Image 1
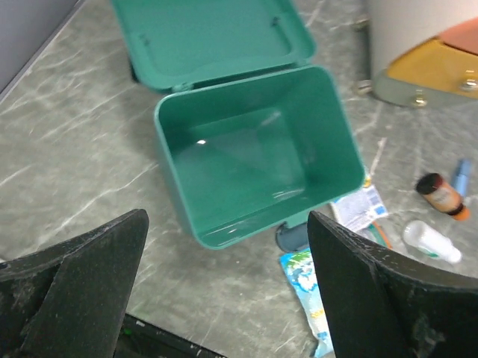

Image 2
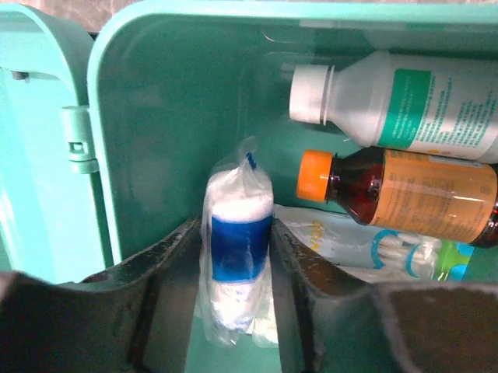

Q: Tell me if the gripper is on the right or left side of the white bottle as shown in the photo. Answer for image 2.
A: Left
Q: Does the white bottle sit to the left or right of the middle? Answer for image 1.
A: Right
